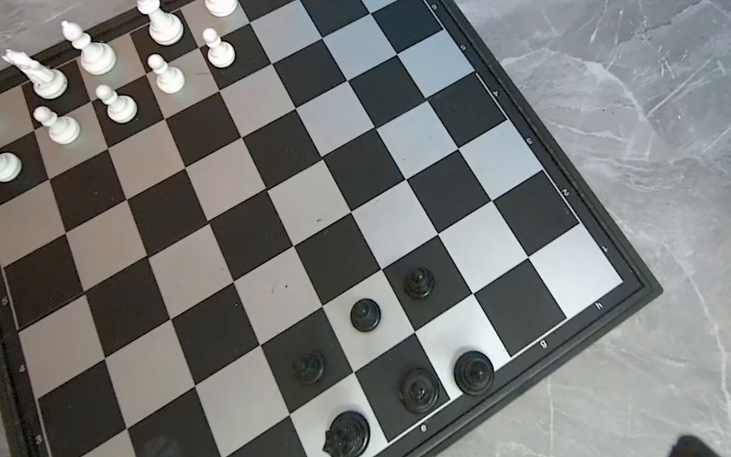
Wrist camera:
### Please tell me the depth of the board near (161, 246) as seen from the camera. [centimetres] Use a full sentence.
The range from the camera to the board near (161, 246) is 29.6 cm.

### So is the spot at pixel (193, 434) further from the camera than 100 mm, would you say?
Yes.

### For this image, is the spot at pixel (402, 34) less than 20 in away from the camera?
Yes.

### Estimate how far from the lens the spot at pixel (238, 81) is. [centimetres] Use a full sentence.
The range from the camera to the spot at pixel (238, 81) is 32.0 cm.

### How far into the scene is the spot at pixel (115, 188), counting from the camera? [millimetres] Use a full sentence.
From the viewpoint of this photo, the spot at pixel (115, 188) is 310 mm away.

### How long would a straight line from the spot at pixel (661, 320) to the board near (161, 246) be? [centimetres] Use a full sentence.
In the real scene, the spot at pixel (661, 320) and the board near (161, 246) are separated by 28.0 cm, point to point.

